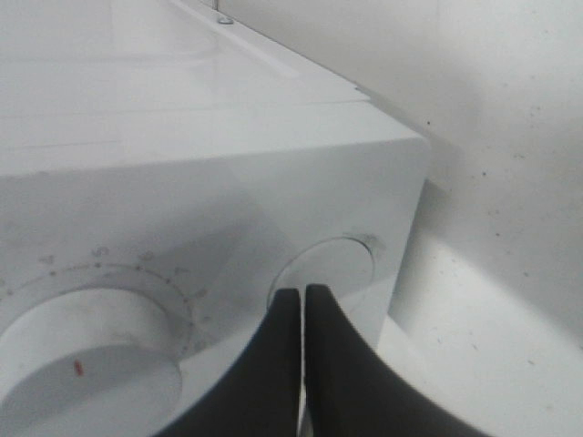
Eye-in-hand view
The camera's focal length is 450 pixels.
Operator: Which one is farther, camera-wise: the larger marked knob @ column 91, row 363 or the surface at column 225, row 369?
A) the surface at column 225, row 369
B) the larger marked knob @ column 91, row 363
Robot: A)
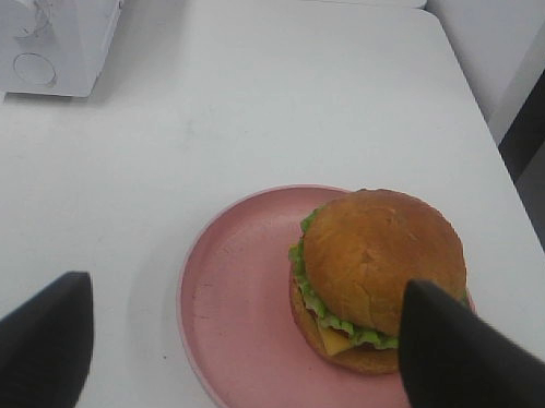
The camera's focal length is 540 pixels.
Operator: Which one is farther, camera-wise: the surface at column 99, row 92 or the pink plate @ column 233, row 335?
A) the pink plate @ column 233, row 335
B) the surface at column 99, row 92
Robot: B)
